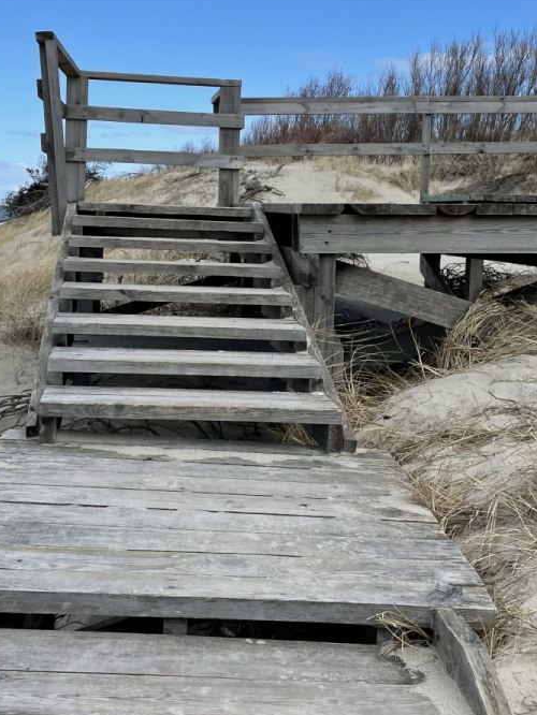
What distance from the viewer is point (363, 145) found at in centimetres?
865

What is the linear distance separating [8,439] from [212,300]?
5.56ft

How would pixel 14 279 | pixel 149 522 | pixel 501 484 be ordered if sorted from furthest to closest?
pixel 14 279 → pixel 501 484 → pixel 149 522

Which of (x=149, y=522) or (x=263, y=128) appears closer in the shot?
(x=149, y=522)

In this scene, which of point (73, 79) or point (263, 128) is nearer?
point (73, 79)

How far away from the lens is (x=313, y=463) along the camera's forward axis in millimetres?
3630

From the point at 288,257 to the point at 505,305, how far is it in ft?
5.97

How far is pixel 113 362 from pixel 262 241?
7.17ft

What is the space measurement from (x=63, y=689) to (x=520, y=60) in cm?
1766

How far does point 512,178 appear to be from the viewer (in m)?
13.7

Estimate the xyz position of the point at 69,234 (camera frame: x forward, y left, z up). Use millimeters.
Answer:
(5613, 1477, 911)

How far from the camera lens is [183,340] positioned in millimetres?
6069

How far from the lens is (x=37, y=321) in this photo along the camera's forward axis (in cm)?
721

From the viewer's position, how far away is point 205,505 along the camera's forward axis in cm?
304

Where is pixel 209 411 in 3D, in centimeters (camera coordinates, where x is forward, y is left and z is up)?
(379, 28, -25)

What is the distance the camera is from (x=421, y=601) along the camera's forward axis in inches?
96.4

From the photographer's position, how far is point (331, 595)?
244cm

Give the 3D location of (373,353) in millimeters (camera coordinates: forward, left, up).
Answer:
(6580, -870, 48)

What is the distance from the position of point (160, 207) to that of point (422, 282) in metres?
4.17

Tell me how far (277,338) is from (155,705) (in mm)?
2712

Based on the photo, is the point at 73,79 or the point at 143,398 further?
the point at 73,79

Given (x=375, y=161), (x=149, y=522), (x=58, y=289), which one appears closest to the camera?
(x=149, y=522)

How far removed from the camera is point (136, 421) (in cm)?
473
